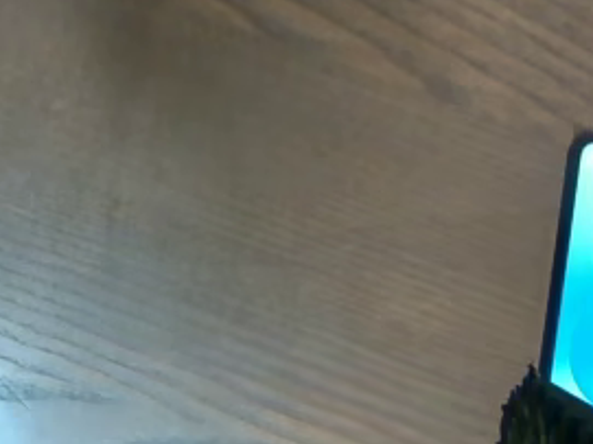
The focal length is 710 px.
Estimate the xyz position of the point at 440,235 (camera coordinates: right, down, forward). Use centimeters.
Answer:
(6.7, 0.6, 36.0)

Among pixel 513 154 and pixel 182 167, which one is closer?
pixel 182 167

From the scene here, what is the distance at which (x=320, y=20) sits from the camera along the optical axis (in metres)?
0.34

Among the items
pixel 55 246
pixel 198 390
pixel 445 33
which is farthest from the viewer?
pixel 445 33

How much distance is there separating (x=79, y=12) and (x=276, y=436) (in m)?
0.22

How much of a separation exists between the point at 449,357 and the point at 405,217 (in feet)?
0.23

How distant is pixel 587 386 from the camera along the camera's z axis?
376 millimetres

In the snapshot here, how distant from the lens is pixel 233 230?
331 mm

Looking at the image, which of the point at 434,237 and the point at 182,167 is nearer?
the point at 182,167

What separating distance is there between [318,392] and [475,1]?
20.4 cm

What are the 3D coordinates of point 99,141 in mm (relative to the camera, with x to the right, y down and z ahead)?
(-89, -36, 312)

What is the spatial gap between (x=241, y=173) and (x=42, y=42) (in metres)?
0.11

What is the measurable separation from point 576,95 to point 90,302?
0.26 m

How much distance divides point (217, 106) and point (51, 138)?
0.08m

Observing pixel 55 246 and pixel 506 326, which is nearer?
pixel 55 246

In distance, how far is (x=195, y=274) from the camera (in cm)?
32.8

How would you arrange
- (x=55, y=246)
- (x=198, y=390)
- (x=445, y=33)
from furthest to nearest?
(x=445, y=33), (x=198, y=390), (x=55, y=246)

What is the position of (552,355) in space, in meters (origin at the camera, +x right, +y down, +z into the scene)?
(0.121, 0.063, 0.374)

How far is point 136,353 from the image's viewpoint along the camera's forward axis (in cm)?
32.2

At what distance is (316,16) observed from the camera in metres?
0.34

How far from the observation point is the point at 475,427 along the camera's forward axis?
0.37 m

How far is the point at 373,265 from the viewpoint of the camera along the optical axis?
351 millimetres

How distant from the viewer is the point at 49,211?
0.31 meters
